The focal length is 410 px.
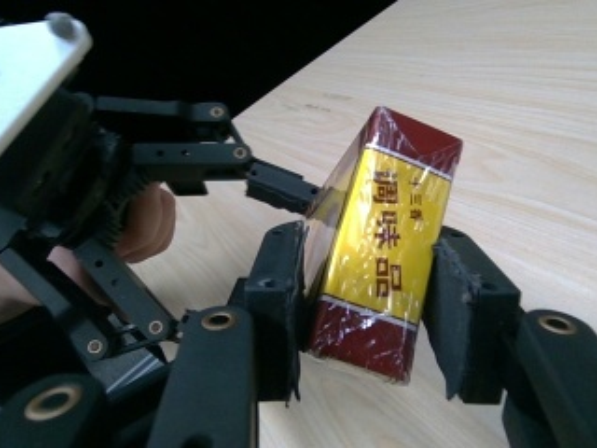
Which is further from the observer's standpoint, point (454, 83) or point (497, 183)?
point (454, 83)

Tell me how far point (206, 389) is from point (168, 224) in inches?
7.63

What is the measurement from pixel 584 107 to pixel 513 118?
1.79 inches

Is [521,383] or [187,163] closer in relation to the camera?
[521,383]

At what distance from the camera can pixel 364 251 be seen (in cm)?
8.7

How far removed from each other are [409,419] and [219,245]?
222 mm

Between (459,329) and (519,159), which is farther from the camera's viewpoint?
(519,159)

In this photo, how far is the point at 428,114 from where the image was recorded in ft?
1.158

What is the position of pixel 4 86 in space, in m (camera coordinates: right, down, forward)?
(-0.086, -0.040, 0.124)

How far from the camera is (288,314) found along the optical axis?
7.4 centimetres

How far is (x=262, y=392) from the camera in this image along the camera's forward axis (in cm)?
7.9

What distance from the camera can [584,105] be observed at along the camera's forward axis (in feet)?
0.888

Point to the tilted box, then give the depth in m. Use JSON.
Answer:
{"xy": [379, 252], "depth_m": 0.087}

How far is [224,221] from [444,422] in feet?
0.856

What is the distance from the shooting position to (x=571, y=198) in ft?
0.729

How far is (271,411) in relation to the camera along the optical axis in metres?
0.215

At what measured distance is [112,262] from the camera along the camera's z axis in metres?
0.162

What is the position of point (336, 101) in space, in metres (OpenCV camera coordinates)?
(0.044, -0.138, 0.457)
